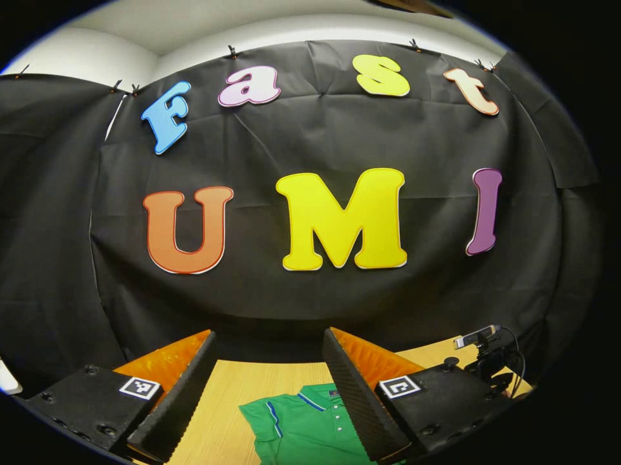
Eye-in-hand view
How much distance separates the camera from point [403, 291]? Maybe 23 inches.
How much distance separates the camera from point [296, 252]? Maybe 22 inches.
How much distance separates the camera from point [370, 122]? Maybe 21 inches.
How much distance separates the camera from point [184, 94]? Maybe 21 inches.
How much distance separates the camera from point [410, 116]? Maybe 21 inches.
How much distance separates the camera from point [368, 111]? Maybe 21 inches.
